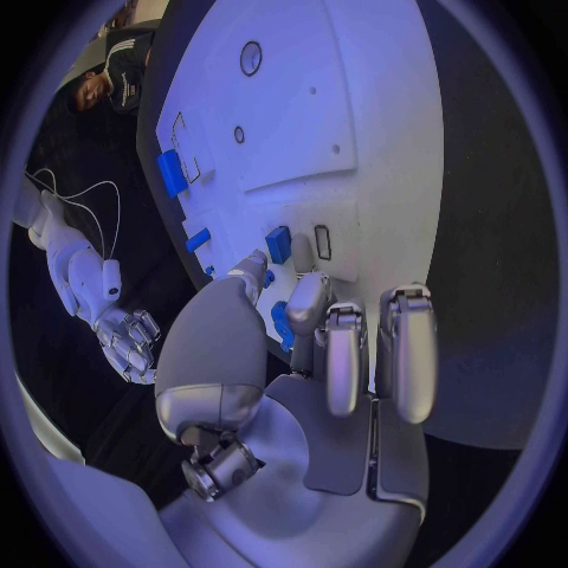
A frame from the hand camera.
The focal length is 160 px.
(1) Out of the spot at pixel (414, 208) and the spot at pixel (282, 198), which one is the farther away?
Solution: The spot at pixel (282, 198).
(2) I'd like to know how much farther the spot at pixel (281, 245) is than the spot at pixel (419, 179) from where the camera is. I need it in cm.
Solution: Roughly 6.7 centimeters.
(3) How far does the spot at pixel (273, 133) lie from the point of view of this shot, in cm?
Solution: Roughly 9.6 centimeters.
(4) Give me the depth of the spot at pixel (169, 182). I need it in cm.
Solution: Roughly 18.9 centimeters.
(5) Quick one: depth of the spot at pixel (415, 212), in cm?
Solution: Roughly 7.6 centimeters.
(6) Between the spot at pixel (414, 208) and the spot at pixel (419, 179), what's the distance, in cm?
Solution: Roughly 1.5 centimeters.
